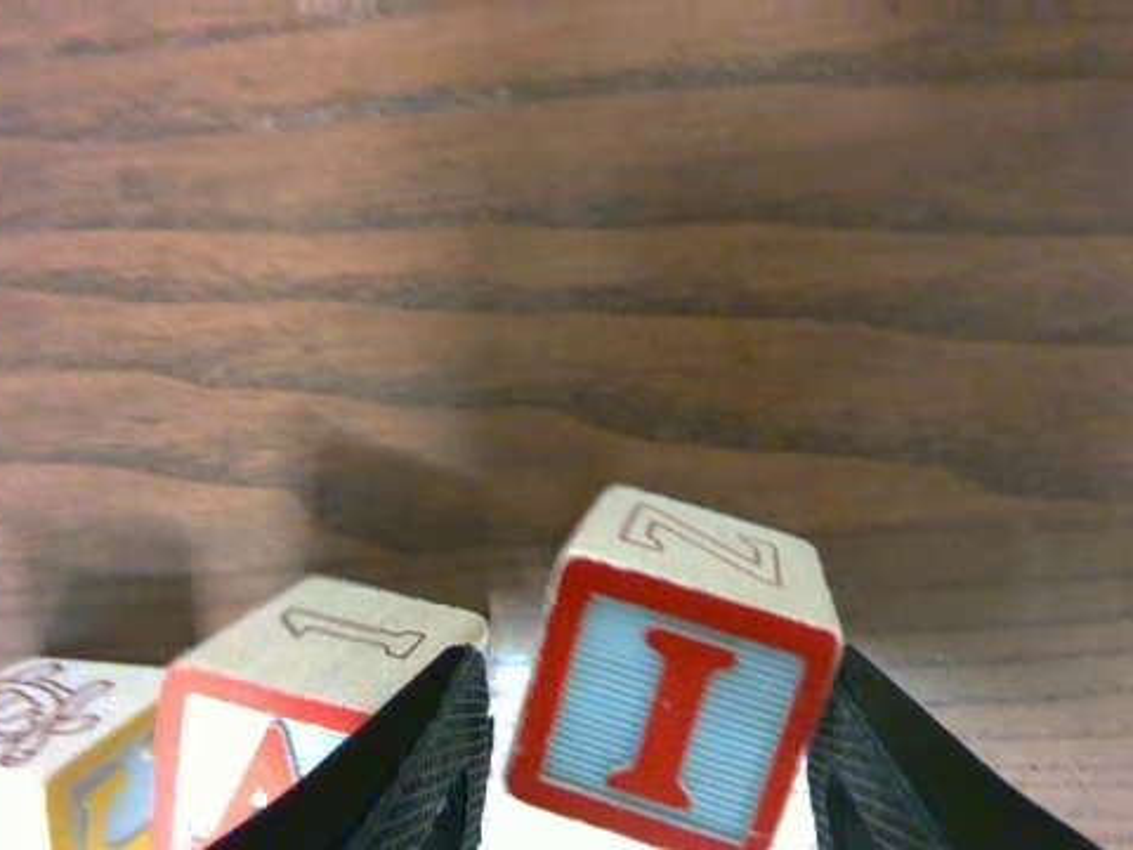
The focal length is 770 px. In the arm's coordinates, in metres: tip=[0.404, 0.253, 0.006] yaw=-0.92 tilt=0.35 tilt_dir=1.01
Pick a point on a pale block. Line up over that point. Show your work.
Pale block: pixel (22, 756)
Going straight down, the gripper lands at: (635, 703)
Offset right in the image ≈ -0.076 m
Offset up in the image ≈ -0.007 m
Image right, in the arm's axes = (cos(yaw), sin(yaw)) = (cos(-0.92), sin(-0.92)) = (0.606, -0.796)
Image up, in the arm's axes = (-sin(yaw), cos(yaw)) = (0.796, 0.606)
Move = offset right · image right + offset up · image up = -0.076 · (0.606, -0.796) + (-0.007) · (0.796, 0.606) = (-0.052, 0.056) m
Goal = tip + move = (0.404, 0.253) + (-0.052, 0.056) = (0.352, 0.309) m
Distance to move = √((-0.052)² + 0.056²) = 0.076 m
Lined up before the move (within 0.02 m)? 0.076 ≥ 0.02, so no
